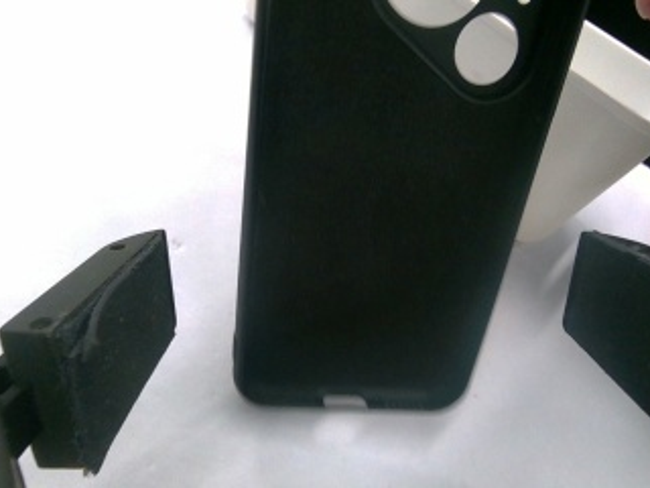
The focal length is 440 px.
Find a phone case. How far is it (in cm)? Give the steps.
Location: (380, 204)
Endpoints: (244, 191), (522, 209)
Span in pixels = √((522 - 244)² + (209 - 191)²) = 279 px
Physical span ≈ 7.5 cm
Distance from the camera = focal length × physical span / span in pixels = 440 × 7.5 / 279 = 11.8 cm
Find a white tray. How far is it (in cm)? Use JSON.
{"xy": [602, 143], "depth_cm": 20.3}
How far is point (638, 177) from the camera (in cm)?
37.4
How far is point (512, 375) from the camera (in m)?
0.202
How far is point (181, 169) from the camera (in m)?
0.214
